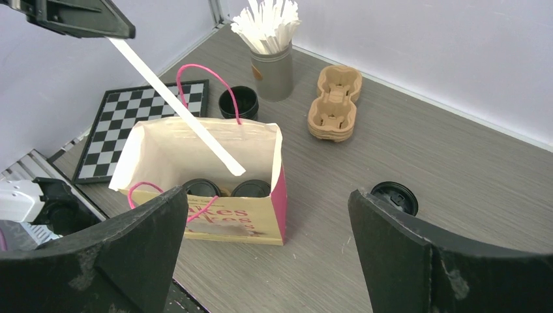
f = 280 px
Query: Now find how far the surface at (392, 35) is from the surface at (432, 29). Answer in centimetres.
Result: 9.5 cm
Query: Now find how far the surface at (262, 36) is from the surface at (510, 62). Answer in centimetres.
Result: 52.8 cm
Query: Now find how far the surface at (260, 158) is from the surface at (68, 265). Answer in centimetres.
Result: 41.5 cm
Query: Which is the more faraway one, the surface at (262, 36) or the surface at (260, 158)?
Result: the surface at (262, 36)
